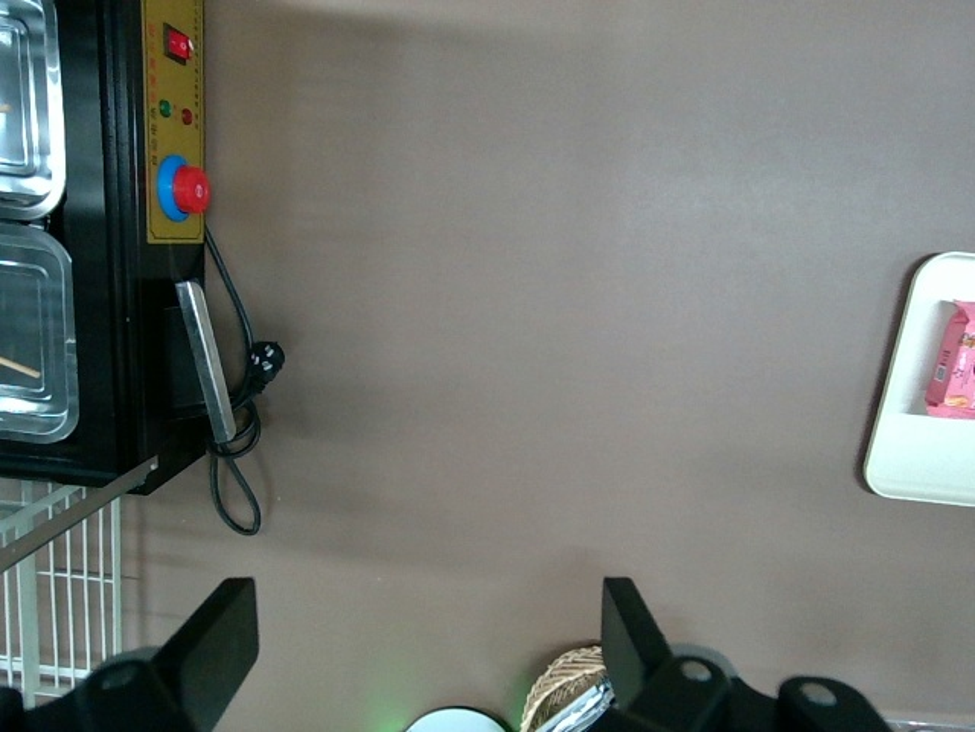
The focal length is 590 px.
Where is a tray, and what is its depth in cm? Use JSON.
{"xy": [916, 458], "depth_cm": 61.5}
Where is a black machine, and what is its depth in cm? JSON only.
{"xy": [107, 229], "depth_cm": 46.7}
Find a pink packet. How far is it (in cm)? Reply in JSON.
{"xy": [951, 360], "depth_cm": 56.6}
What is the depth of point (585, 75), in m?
0.557
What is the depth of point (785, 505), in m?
0.639
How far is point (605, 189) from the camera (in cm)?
57.9
